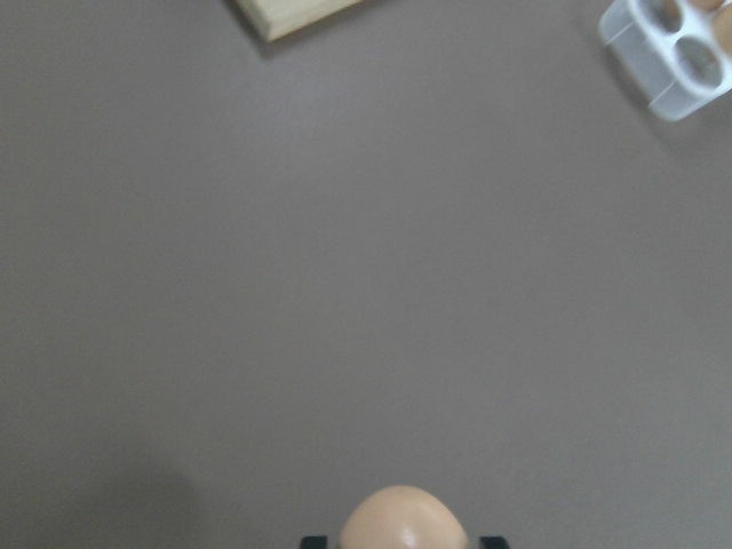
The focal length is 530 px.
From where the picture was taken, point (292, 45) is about 318 millimetres away.
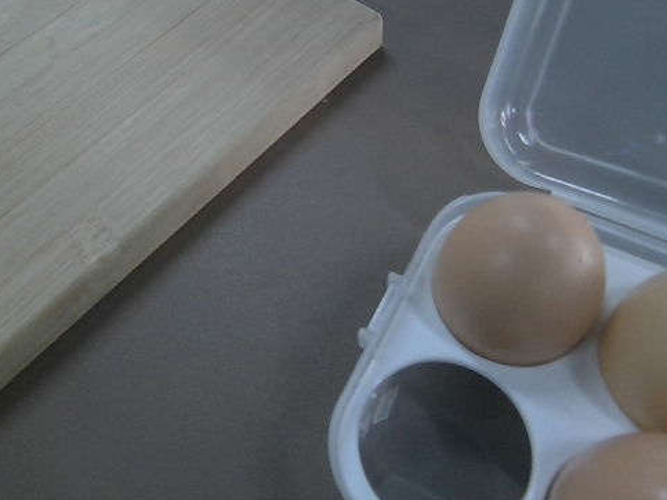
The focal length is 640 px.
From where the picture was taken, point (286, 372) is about 205 millimetres away.
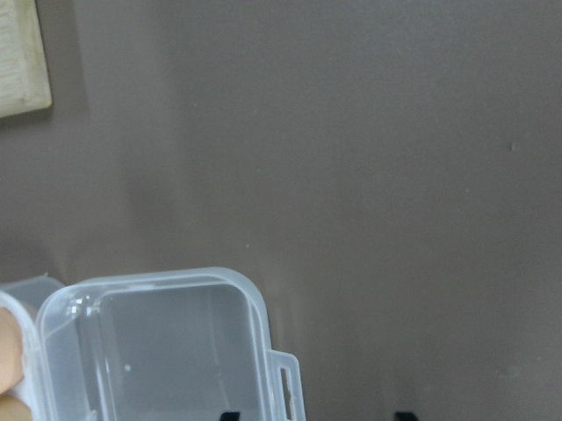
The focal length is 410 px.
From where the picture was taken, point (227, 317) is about 195 millimetres away.
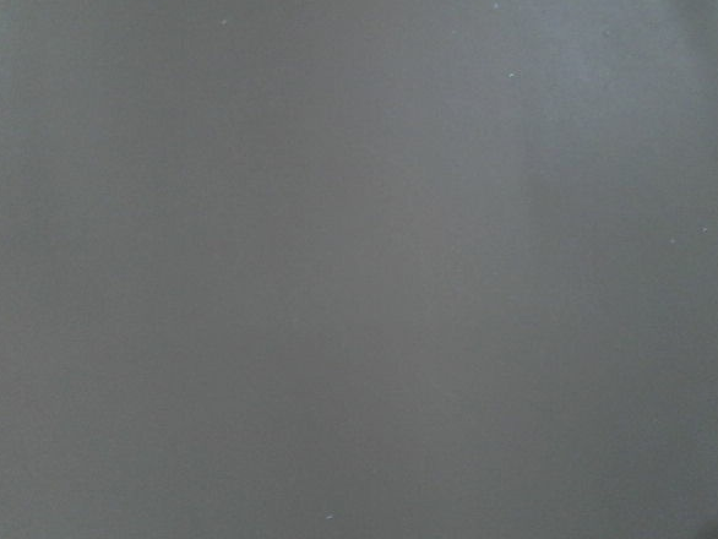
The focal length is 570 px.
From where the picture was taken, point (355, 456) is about 327 millimetres away.
